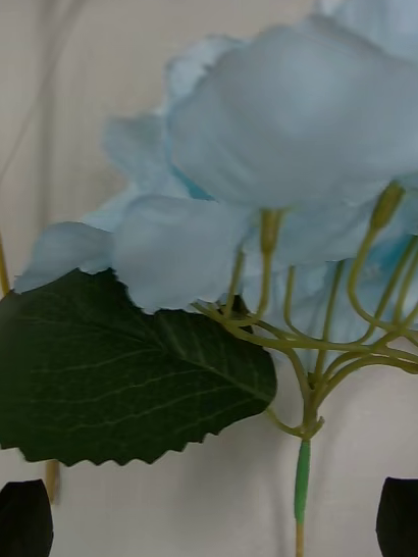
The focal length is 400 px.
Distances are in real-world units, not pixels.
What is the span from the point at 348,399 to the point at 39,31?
18.2 centimetres

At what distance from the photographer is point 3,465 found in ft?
0.58

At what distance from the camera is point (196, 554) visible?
16.5 cm

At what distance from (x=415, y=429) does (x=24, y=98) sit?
0.640 feet

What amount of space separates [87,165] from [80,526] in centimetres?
15.6

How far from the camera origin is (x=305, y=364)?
5.67 inches

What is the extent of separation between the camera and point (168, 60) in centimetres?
14.6

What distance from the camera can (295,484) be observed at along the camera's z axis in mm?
155

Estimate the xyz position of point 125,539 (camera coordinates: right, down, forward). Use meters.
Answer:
(-0.036, 0.114, 0.169)

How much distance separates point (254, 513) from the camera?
15.9 cm

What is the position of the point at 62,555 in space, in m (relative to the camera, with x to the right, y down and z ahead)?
(-0.067, 0.126, 0.175)

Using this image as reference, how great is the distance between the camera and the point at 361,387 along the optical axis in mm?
147

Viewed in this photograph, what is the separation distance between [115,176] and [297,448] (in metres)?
0.13

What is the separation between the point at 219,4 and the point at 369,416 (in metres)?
0.16

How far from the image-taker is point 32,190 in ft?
0.53

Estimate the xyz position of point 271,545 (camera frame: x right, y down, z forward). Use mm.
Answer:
(26, 109, 159)

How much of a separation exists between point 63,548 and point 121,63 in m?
0.21

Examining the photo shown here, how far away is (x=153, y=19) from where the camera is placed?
5.77 inches
